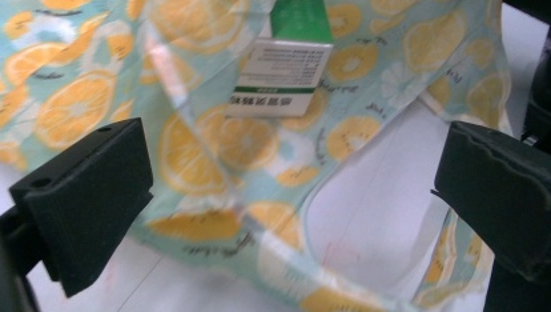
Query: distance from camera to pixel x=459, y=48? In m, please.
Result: About 0.238 m.
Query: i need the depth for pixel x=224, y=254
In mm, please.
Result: About 150 mm.
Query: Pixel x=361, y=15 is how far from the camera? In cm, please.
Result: About 26.8 cm.
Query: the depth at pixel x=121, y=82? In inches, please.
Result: About 6.1 in.
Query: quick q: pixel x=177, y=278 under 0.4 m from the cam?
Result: Yes.
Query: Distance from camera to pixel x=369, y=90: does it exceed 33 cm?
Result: No.
